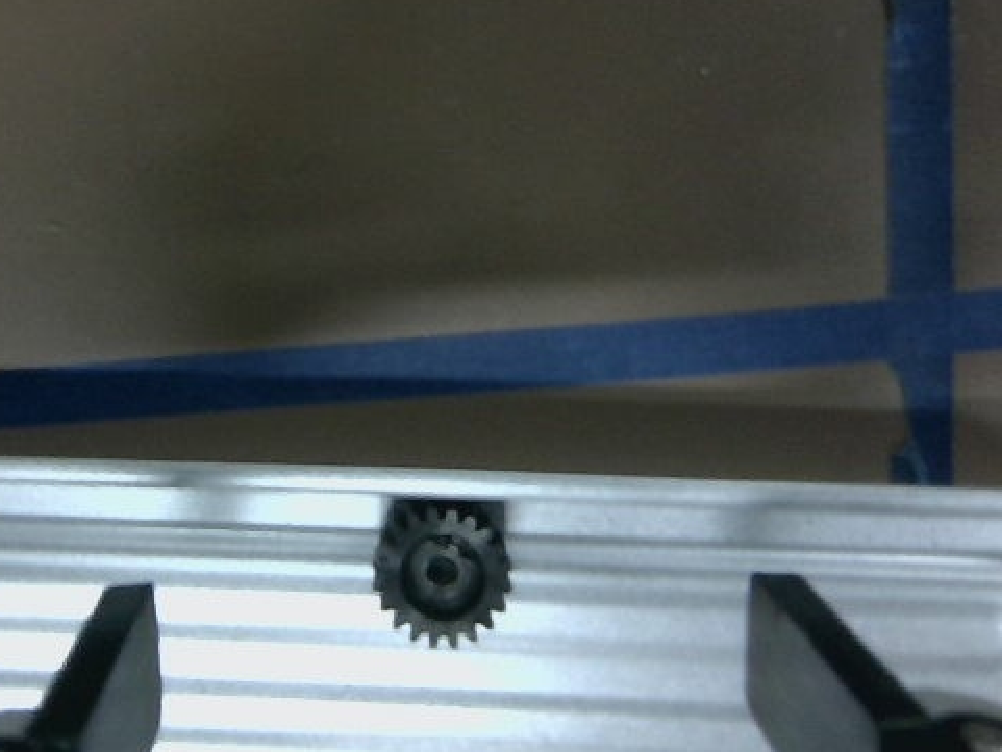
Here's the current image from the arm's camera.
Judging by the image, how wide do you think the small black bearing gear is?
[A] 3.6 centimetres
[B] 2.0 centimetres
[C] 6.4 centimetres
[B] 2.0 centimetres
